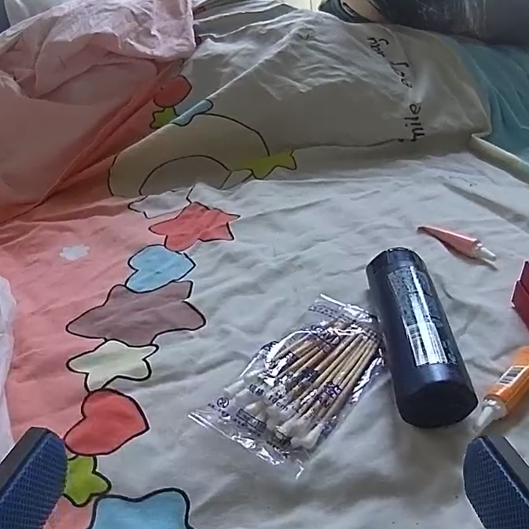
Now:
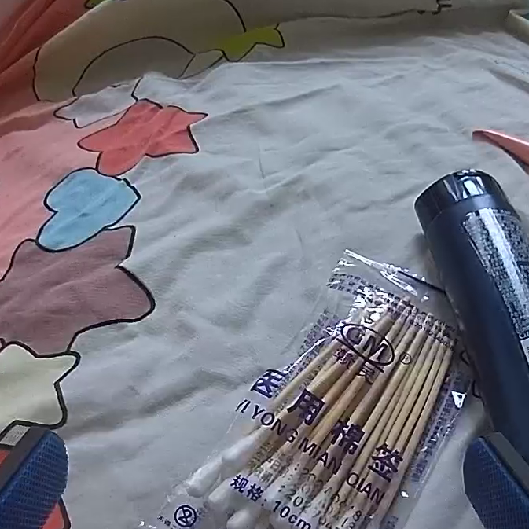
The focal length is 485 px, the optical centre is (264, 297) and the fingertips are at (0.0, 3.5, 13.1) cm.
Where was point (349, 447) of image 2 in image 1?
[313, 381]
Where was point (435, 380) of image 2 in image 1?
[367, 357]
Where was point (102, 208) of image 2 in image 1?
[170, 269]
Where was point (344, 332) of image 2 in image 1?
[314, 331]
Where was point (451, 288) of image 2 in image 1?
[380, 315]
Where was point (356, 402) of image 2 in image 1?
[318, 362]
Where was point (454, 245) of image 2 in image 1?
[383, 289]
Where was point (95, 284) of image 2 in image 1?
[168, 310]
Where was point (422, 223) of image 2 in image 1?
[369, 280]
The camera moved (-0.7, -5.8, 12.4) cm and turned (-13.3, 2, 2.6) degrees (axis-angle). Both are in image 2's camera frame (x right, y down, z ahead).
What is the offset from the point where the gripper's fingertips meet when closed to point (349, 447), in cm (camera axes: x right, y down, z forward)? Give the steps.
Match in image 1: (313, 381)
Lens distortion: small
Corrected for the turn = (313, 381) rotated by (13.3, -2, -2.6) degrees = (297, 266)
Disparity in y = 266 - 447 = -181 px
Pixels from centre = 266 - 297 = -31 px
Depth = (focal length * move down - pixels from centre * move ahead) / disparity = (485 * (-5.8) - (-31) * 12.4) / (-181) = (-2813 - (-384.4)) / (-181) = -2428.6 / (-181) = 13.4 cm
Right of the camera ≈ 2.5 cm
Down from the camera ≈ 4.4 cm
Offset = (right, down, depth) - fingertips = (2.5, 4.4, 13.4) - (0.0, 3.5, 13.1) = (2.5, 0.9, 0.3) cm
Would the fingertips close on that exact spot? maybe
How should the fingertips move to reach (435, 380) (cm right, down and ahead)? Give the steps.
Match in image 1: (367, 357)
Lens distortion: small
Corrected for the turn = (367, 357) rotated by (13.3, -2, -2.6) degrees = (349, 240)
Disparity in y = 240 - 380 = -140 px
Pixels from centre = 240 - 297 = -57 px
Depth = (focal length * move down - pixels from centre * move ahead) / disparity = (485 * (-5.8) - (-57) * 12.4) / (-140) = (-2813 - (-706.8)) / (-140) = -2106.2 / (-140) = 15.0 cm
Right of the camera ≈ 5.6 cm
Down from the camera ≈ 2.7 cm
Offset = (right, down, depth) - fingertips = (5.6, 2.7, 15.0) - (0.0, 3.5, 13.1) = (5.6, -0.8, 1.9) cm
Would the fingertips close on that exact spot? no
